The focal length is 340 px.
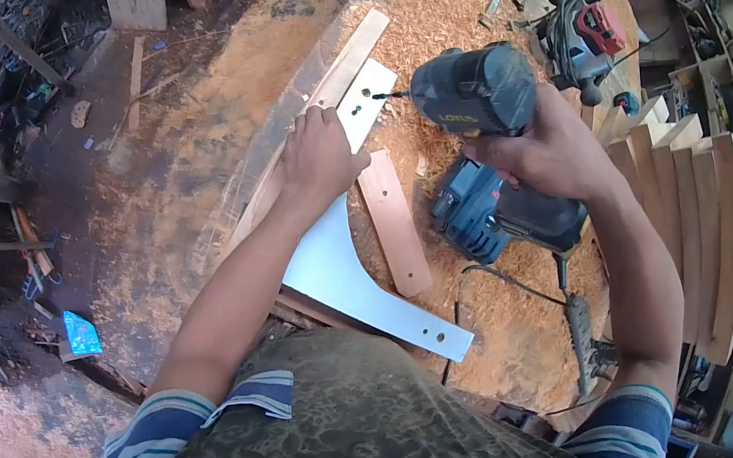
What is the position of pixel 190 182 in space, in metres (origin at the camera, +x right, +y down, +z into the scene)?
(-0.680, -0.181, 1.175)

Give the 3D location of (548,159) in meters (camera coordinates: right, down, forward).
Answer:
(0.133, -0.049, 0.216)

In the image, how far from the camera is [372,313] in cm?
45.2

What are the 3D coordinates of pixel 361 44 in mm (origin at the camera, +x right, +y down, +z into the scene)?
(-2, -308, 504)

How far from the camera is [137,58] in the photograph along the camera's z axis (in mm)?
1072

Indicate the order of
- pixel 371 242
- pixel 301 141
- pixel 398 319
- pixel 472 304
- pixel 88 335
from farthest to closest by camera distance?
pixel 88 335
pixel 472 304
pixel 371 242
pixel 398 319
pixel 301 141

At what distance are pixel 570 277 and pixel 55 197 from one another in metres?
1.806

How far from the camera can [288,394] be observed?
0.259 metres

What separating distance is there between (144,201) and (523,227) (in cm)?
129.8

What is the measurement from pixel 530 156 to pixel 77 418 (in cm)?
196.1

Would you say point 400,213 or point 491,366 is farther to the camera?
point 491,366

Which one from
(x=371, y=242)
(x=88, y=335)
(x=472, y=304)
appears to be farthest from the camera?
(x=88, y=335)

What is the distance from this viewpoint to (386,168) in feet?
1.703

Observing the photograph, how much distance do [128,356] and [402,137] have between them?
1395 mm

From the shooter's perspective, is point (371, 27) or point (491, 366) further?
point (491, 366)

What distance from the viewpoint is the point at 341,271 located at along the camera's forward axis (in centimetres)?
43.9

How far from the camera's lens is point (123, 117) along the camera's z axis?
1070 mm

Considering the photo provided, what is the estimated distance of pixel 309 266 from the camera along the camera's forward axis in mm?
427

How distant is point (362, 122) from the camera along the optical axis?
448 mm

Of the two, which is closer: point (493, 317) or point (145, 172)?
point (493, 317)

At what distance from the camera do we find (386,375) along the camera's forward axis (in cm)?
33.4

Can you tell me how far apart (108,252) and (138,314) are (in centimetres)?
28.6

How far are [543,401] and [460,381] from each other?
30.9 centimetres
